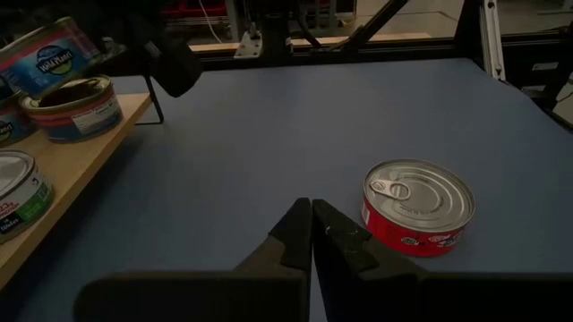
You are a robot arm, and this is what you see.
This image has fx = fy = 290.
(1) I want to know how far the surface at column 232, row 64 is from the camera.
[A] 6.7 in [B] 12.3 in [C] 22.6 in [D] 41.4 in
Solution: C
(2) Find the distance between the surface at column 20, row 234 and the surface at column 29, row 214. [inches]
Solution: 0.6 in.
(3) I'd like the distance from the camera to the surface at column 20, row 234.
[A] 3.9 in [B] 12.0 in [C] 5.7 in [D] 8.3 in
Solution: D
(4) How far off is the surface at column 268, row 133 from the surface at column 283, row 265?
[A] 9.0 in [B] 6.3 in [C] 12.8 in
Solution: C
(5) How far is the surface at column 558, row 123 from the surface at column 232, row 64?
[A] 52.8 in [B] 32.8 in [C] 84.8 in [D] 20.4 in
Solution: D
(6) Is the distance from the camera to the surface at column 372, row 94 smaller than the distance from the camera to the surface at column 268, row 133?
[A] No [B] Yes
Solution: A
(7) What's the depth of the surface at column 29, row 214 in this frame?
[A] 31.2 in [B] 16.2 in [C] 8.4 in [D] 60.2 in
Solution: C
